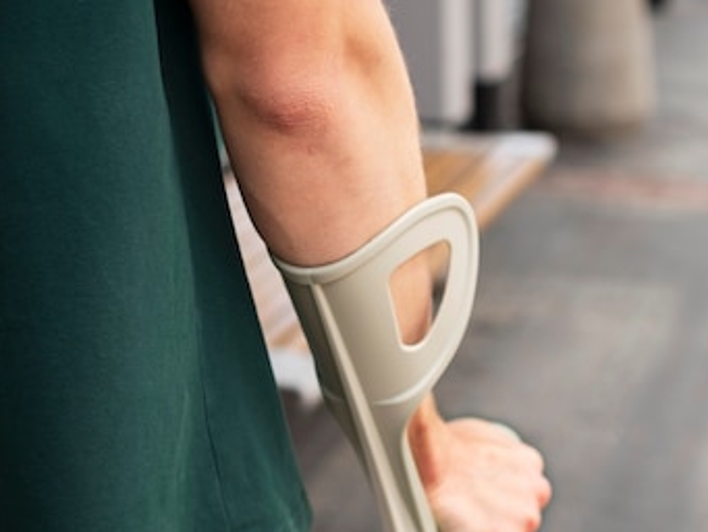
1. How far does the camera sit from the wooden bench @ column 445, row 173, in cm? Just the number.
326.1
